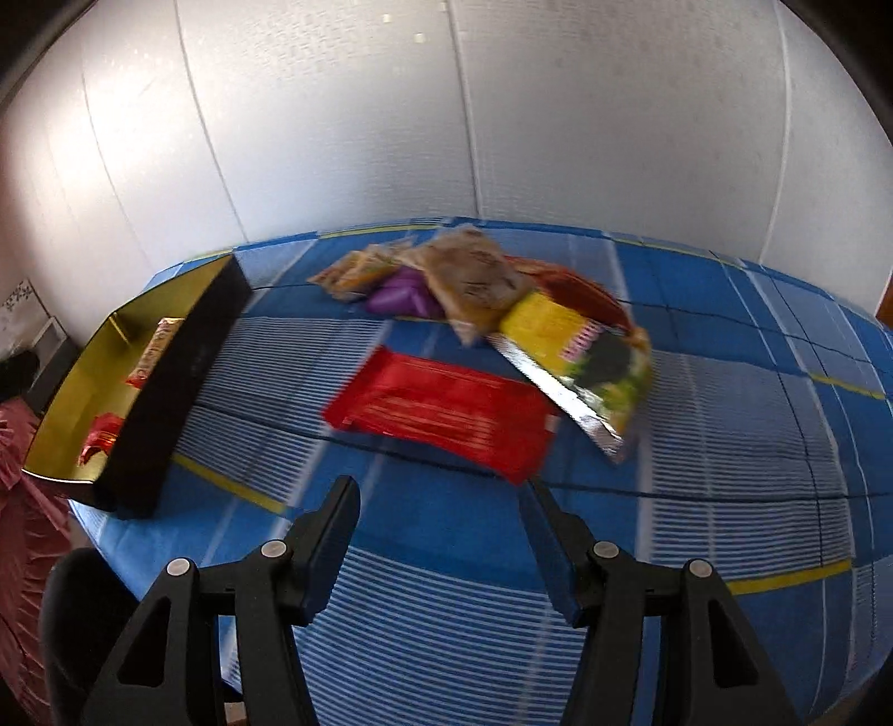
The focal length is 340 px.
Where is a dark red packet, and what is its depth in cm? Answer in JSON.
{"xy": [497, 422], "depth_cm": 16.3}
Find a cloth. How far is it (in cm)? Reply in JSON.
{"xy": [398, 626], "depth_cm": 11.7}
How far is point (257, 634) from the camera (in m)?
0.04
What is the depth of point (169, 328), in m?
0.28
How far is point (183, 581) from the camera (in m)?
0.05
